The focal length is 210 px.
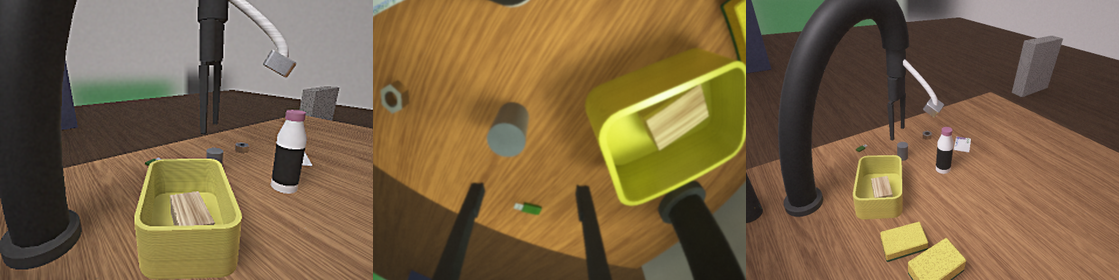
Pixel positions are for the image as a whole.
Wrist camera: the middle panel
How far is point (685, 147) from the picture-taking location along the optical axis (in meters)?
0.24

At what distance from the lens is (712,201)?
34.5cm

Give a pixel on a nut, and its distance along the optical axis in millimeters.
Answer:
(390, 99), 193 millimeters

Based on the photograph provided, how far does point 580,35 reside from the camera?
7.30 inches

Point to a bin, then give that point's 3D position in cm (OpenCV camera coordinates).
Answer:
(691,149), at (16.5, 1.4, 23.1)

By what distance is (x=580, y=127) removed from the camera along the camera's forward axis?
0.24 meters

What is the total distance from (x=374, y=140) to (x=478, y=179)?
173mm

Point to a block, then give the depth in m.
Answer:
(674, 116), 0.196 m

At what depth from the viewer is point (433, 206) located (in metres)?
1.17

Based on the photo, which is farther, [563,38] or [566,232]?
[566,232]

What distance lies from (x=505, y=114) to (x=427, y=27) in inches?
4.94

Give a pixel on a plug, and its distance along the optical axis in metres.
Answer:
[528, 208], 0.292 metres

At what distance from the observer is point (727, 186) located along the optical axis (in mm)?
328

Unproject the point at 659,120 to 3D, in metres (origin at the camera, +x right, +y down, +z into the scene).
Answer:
(0.101, -0.018, 0.198)

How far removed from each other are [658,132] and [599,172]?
0.10 meters

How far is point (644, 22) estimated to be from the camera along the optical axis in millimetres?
180

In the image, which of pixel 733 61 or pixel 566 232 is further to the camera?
pixel 566 232

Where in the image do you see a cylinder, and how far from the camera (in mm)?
[509, 130], 178 mm

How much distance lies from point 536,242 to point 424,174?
0.22m

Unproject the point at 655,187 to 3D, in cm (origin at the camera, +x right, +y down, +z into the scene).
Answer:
(10.6, 5.3, 21.6)

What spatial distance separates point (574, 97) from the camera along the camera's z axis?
21.8 centimetres

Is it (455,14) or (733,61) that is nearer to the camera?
(733,61)
